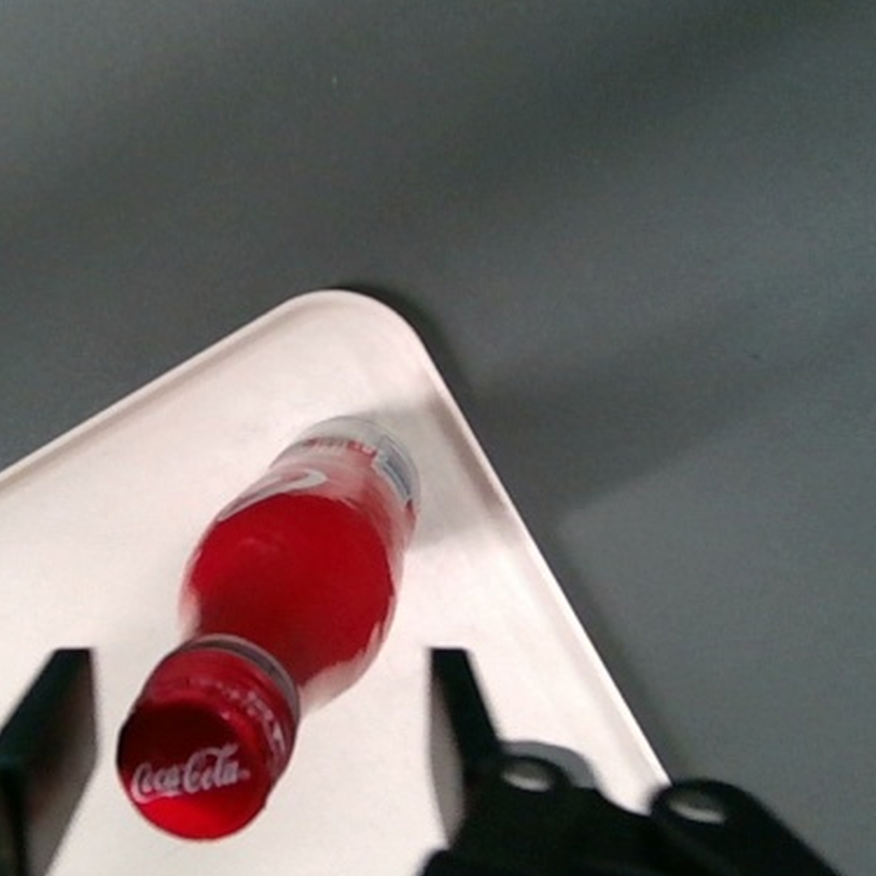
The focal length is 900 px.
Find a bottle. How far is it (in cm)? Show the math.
Pixel: (290, 573)
Edges: (183, 579), (359, 677)
Apparent span = √((359 - 183)² + (677 - 579)²) = 201 px
True span ≈ 4.4 cm
Distance from the camera = focal length × true span / apparent span = 900 × 4.4 / 201 = 19.7 cm
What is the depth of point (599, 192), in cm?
29.5
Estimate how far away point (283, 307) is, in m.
0.311
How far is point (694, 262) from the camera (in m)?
0.293
